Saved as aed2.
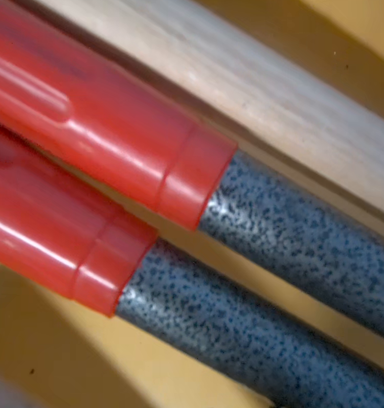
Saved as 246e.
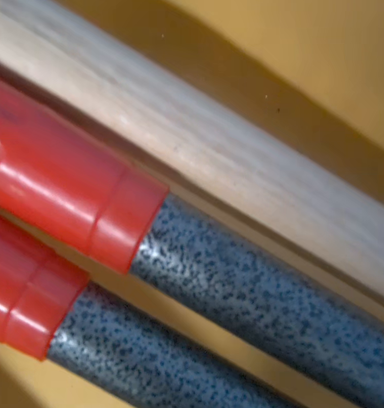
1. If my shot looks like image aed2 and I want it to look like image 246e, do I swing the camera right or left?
Right.
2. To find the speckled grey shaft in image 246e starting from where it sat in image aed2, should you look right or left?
Left.
